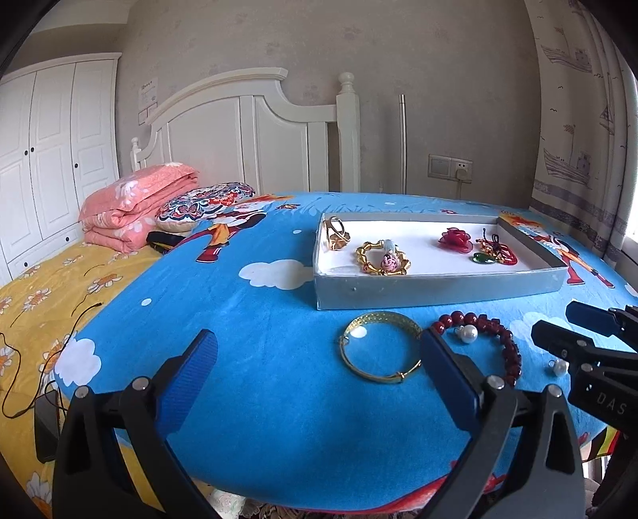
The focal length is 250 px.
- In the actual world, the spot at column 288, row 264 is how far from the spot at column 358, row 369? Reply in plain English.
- The segment joining the spot at column 288, row 264 and the spot at column 358, row 369 has a length of 16.0 centimetres.
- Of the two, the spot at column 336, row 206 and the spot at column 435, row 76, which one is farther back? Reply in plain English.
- Ranking the spot at column 336, row 206 and the spot at column 435, row 76 by depth, the farther comes out as the spot at column 435, row 76.
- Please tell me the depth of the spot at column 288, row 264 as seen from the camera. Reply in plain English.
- The range from the camera to the spot at column 288, row 264 is 27.6 centimetres.
